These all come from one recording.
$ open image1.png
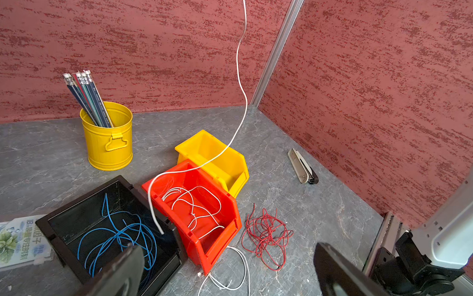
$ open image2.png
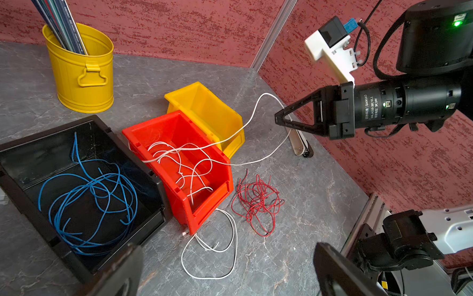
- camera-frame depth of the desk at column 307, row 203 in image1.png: 56.9 cm
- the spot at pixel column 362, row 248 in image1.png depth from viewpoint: 51.3 cm
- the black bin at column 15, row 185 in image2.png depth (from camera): 17.1 cm
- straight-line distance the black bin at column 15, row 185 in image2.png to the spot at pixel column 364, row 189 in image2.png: 92.0 cm
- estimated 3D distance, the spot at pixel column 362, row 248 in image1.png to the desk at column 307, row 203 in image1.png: 17.6 cm
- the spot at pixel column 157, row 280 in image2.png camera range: 24.4 cm
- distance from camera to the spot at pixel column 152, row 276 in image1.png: 29.0 cm
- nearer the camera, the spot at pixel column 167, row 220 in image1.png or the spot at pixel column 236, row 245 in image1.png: the spot at pixel column 167, row 220 in image1.png
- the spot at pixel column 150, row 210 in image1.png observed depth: 29.3 cm
